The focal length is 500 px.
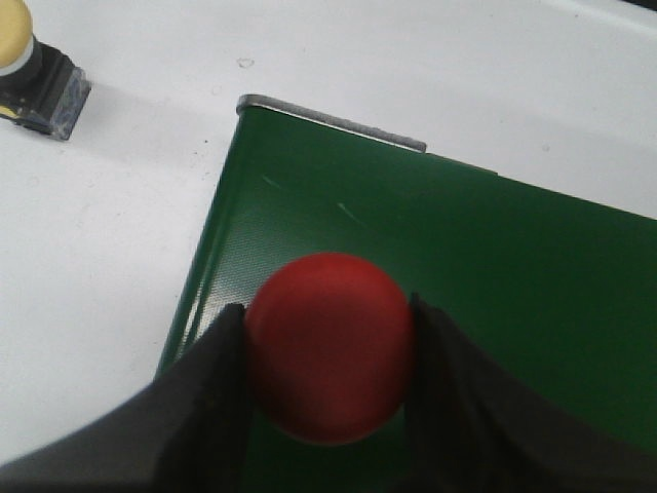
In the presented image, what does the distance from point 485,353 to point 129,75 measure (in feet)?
0.824

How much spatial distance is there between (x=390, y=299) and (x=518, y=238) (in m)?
0.113

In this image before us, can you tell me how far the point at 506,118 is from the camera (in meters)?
0.300

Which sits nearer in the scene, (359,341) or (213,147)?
(359,341)

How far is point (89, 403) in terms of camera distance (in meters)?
0.239

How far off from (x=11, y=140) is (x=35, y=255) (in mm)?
63

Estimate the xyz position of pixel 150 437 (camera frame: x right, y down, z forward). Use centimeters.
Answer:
(-2.4, 2.8, 6.8)

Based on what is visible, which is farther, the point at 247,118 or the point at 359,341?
the point at 247,118

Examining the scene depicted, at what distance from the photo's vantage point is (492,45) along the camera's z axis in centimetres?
31.1

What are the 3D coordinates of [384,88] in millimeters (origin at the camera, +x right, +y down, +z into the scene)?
(32, -79, 295)

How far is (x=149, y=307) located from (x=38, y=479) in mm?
202

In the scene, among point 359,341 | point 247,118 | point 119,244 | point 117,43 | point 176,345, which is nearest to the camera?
point 359,341

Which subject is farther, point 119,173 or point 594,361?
point 119,173

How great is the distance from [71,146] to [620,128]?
316 mm

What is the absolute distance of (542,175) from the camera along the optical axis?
0.295 metres

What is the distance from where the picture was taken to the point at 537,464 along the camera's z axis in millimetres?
63

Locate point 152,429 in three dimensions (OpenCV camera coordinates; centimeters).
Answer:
(-2.4, 2.8, 7.0)

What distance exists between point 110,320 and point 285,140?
12.8 cm

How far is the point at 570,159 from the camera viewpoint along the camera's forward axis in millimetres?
300

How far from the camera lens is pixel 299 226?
0.200 m

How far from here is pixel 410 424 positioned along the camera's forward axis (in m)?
0.120

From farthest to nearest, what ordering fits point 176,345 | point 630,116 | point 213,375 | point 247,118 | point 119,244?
point 630,116 → point 119,244 → point 247,118 → point 176,345 → point 213,375

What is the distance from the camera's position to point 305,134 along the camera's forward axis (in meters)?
0.207
